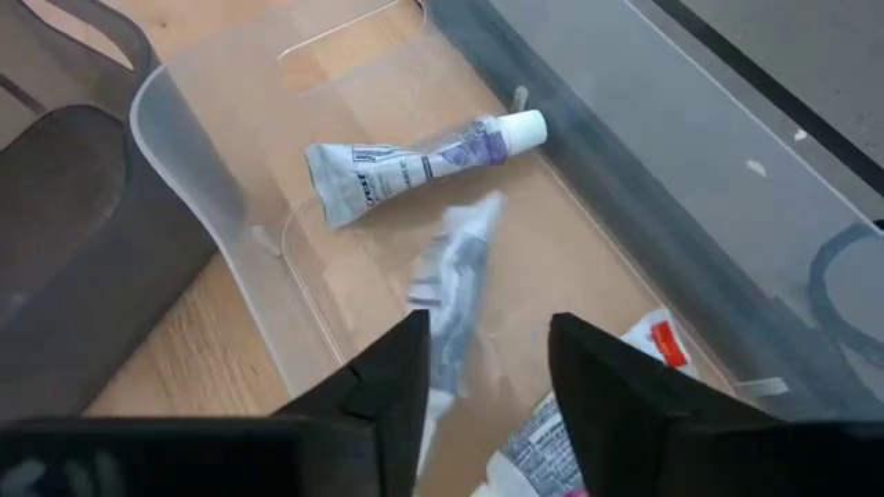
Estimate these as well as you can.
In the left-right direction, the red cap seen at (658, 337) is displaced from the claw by 6.3 centimetres to the right.
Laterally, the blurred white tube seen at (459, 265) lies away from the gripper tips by 0.5 centimetres to the left.
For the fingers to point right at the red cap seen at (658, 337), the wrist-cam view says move down.
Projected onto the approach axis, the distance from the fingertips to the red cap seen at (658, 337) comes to 3.7 centimetres.
